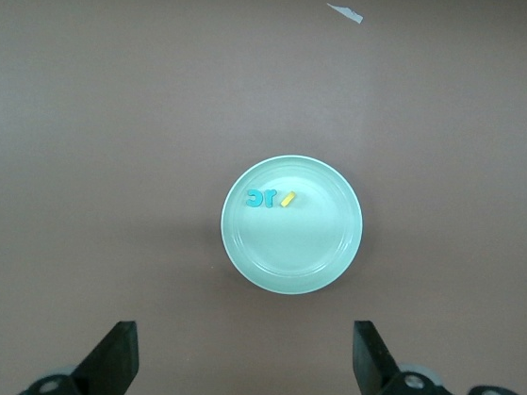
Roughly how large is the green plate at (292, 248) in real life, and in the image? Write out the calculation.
Actual size ≈ 19.7 cm
Edges: (221, 224), (361, 224)
Size in the image = 361 - 221 = 140 px
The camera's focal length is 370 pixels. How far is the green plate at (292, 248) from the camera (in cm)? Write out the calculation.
Distance from the camera = focal length · actual size / size in the image = 370 · 19.7 / 140 = 52.1 cm
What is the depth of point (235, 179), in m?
0.536
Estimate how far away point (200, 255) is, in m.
0.546
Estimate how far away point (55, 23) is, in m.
0.527
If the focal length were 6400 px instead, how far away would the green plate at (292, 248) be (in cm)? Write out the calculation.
Distance from the camera = focal length · actual size / size in the image = 6400 · 19.7 / 140 = 900.6 cm
